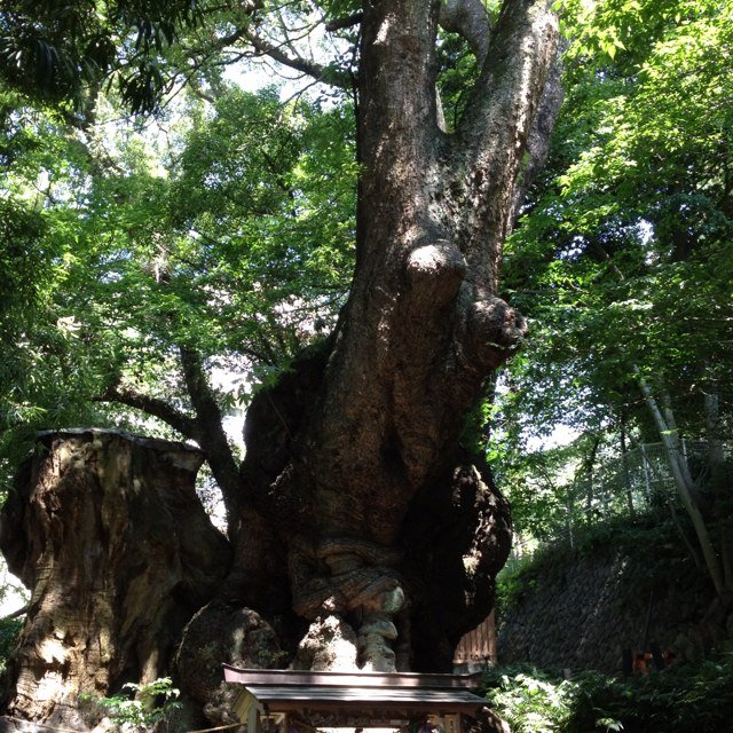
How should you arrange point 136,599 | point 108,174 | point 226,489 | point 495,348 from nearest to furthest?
point 495,348, point 136,599, point 226,489, point 108,174

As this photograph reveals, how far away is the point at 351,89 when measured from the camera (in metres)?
10.5

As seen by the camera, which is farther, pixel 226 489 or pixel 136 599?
pixel 226 489

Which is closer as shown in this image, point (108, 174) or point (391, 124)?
point (391, 124)

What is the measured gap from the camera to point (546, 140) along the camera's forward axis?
9.74 meters

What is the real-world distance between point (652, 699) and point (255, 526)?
4.11 metres

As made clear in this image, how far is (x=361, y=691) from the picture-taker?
4949mm

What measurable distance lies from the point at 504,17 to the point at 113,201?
19.0ft

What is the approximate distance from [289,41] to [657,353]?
5.26 m

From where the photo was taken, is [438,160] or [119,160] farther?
[119,160]

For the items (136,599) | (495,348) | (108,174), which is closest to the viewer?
(495,348)

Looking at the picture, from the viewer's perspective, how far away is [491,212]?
311 inches

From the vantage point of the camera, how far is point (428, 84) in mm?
8195

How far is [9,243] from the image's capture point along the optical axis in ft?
22.6

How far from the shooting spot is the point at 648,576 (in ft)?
40.7

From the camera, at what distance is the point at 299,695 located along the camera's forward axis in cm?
481

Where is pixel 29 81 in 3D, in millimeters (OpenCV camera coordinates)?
(-2600, -2194, 6395)

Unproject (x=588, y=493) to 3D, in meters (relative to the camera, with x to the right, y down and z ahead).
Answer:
(4.08, 2.33, 15.27)

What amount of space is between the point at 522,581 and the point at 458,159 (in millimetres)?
10491

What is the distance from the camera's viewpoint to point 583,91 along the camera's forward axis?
12258mm

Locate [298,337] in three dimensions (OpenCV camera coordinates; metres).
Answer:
(-0.90, -0.38, 10.91)

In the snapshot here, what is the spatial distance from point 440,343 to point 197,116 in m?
10.2

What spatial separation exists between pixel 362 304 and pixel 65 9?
3.28m
